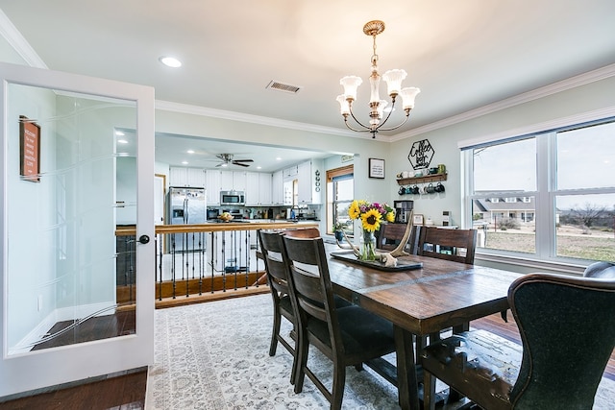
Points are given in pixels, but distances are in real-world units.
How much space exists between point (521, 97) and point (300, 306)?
3.41m

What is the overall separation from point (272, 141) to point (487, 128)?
2834 mm

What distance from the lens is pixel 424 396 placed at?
1307 millimetres

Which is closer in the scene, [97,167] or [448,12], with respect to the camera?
[448,12]

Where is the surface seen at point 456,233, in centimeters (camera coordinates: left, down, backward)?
(-115, 22, -217)

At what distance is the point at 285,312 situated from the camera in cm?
197

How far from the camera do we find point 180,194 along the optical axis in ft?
23.7

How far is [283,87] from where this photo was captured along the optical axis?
2994 mm

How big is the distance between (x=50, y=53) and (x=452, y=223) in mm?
4741

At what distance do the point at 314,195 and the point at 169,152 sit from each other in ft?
10.7

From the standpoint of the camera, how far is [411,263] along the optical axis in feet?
6.30

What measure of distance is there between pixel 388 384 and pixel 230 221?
18.5ft

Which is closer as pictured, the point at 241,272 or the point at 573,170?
the point at 573,170

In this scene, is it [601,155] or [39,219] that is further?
[601,155]

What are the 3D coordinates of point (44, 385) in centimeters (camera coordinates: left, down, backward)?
(165, 113, -177)

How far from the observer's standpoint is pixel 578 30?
2.02 metres

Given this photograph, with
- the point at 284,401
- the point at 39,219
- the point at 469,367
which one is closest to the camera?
the point at 469,367

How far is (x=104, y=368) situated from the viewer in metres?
1.91

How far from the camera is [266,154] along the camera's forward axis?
611 centimetres

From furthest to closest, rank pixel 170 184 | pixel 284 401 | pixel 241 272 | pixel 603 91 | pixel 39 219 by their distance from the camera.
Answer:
pixel 170 184 > pixel 241 272 > pixel 603 91 > pixel 39 219 > pixel 284 401

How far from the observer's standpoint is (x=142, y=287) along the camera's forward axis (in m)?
2.00

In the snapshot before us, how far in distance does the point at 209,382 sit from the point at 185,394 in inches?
6.1

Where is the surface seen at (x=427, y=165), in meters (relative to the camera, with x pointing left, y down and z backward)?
(-1.85, -0.61, -4.36)
